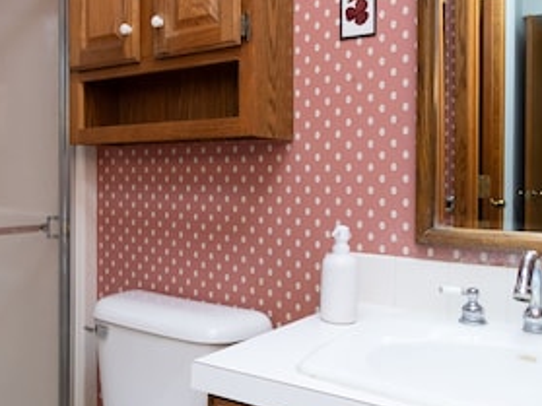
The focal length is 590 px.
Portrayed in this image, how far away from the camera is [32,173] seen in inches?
69.9

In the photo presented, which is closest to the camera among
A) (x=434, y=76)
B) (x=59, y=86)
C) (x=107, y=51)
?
(x=434, y=76)

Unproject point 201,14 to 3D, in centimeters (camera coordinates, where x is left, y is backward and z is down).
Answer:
(17, -135, -44)

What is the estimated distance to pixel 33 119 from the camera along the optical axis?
1775 mm

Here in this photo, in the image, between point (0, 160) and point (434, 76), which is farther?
point (0, 160)

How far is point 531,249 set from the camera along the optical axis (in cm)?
119

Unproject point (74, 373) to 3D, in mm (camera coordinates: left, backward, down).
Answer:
(647, -1904, 558)

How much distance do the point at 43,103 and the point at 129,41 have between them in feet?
1.64

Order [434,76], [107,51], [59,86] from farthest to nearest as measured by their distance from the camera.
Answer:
[59,86], [107,51], [434,76]

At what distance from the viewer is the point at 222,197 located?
1.59 meters

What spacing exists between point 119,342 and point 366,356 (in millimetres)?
702

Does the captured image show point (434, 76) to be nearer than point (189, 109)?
Yes

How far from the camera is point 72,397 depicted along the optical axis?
6.28 ft

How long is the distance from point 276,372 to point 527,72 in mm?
797

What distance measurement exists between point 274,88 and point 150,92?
44cm

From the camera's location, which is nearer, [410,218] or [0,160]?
[410,218]

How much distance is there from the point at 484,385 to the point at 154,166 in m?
1.05

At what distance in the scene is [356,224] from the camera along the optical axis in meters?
1.39

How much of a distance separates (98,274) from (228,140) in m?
0.66

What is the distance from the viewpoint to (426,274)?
1.30m

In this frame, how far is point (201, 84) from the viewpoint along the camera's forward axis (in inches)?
61.6

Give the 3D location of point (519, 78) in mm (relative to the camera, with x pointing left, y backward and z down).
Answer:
(-503, -1249, -255)

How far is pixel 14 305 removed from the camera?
1743mm
